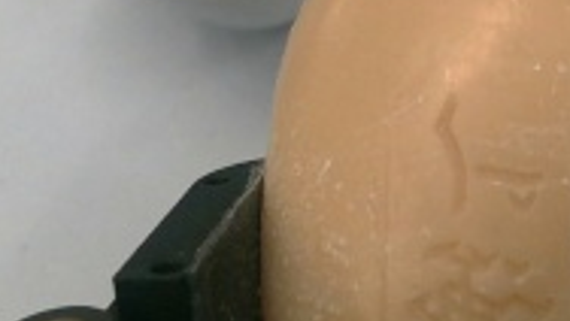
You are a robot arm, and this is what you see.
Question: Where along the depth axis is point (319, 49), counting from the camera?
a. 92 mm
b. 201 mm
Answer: a

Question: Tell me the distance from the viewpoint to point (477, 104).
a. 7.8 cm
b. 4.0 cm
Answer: a

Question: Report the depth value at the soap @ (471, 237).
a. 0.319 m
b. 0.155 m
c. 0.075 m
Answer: c

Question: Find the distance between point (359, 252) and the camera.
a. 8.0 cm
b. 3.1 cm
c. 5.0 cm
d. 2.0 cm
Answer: a

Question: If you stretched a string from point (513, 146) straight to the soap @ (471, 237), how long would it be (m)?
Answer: 0.012 m.

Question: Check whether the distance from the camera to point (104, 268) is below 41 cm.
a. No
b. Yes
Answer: b

